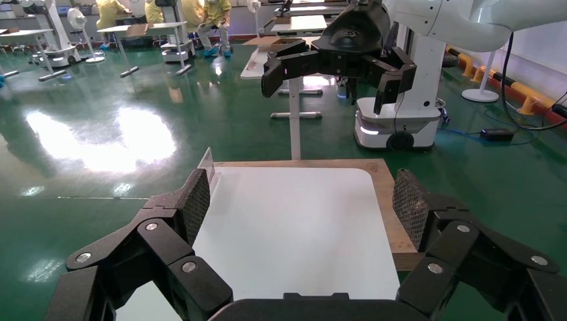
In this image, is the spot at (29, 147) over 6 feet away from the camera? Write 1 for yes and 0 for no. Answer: 1
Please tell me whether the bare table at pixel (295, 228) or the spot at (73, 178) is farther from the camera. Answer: The spot at (73, 178)
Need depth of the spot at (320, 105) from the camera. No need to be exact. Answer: About 11 feet
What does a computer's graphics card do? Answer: It produces the images that are shown on the screen.
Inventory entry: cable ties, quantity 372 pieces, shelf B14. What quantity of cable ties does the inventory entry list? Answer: 372 pieces
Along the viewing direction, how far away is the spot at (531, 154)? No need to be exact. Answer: About 8 feet
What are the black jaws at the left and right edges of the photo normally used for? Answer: They are used to grip and hold objects.
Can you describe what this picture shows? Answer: Black gripper jaws frame a white surface in a room with a shiny green floor, with another robot arm nearby and people in yellow tops in the background.
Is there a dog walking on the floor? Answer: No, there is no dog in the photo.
